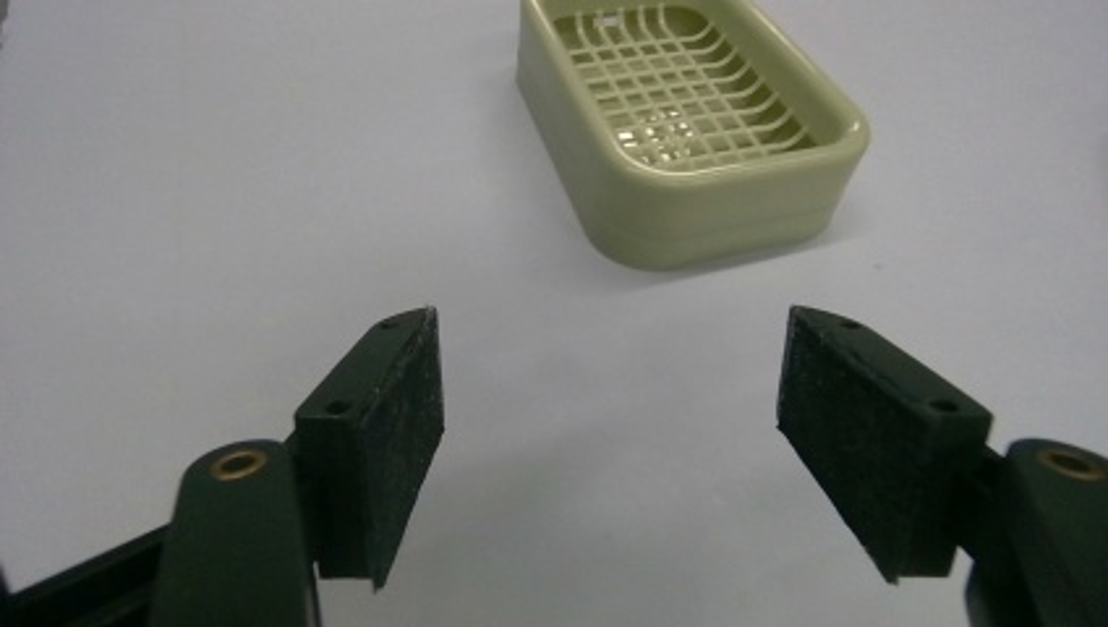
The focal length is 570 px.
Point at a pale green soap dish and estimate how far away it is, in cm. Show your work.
Position in the image: (706, 137)
Endpoints: (542, 134), (866, 134)
Span in pixels = 866 - 542 = 324 px
Actual span: about 10.1 cm
Depth = focal length * actual span / span in pixels = 570 * 10.1 / 324 = 17.8 cm
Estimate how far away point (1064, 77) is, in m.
0.248
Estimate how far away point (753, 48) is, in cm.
20.2
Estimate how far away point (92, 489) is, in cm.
12.6
